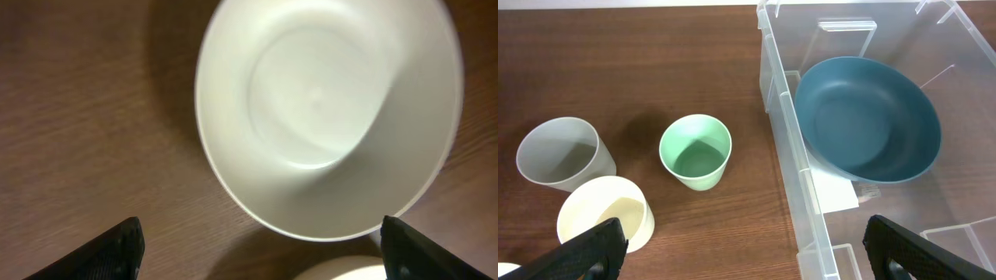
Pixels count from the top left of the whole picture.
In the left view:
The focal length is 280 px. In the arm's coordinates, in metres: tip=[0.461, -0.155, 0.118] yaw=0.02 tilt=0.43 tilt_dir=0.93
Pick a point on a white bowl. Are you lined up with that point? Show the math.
White bowl: at (328, 106)
Going straight down, the gripper lands at: (223, 179)
Error right in the picture ~ 0.096 m
Error up in the picture ~ 0.043 m
Picture right, in the arm's axes = (cos(yaw), sin(yaw)) = (cos(0.02), sin(0.02)) = (1.000, 0.020)
Picture up, in the arm's axes = (-sin(yaw), cos(yaw)) = (-0.020, 1.000)
Move = error right * picture right + error up * picture up = 0.096 * (1.000, 0.020) + 0.043 * (-0.020, 1.000) = (0.095, 0.045) m
Goal = tip + move = (0.461, -0.155) + (0.095, 0.045) = (0.556, -0.110) m
Distance to move = sqrt(0.095**2 + 0.045**2) = 0.105 m
Lined up (within 0.02 m)? 0.105 >= 0.02, so no
